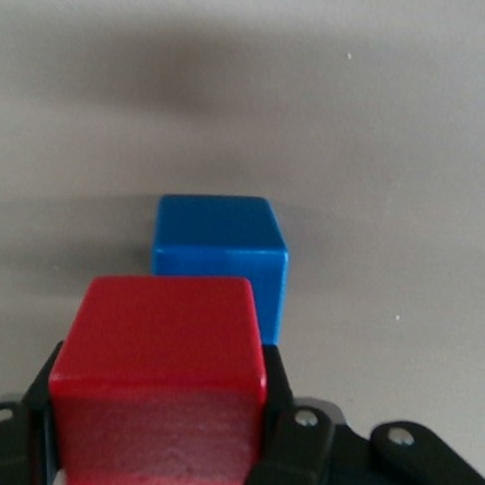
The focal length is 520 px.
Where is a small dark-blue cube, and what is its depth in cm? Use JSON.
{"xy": [219, 254], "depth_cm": 18.6}
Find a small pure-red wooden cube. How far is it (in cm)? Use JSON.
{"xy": [155, 388], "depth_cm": 12.0}
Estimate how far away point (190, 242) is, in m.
0.188
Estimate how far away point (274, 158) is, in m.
0.224
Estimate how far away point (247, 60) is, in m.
0.209
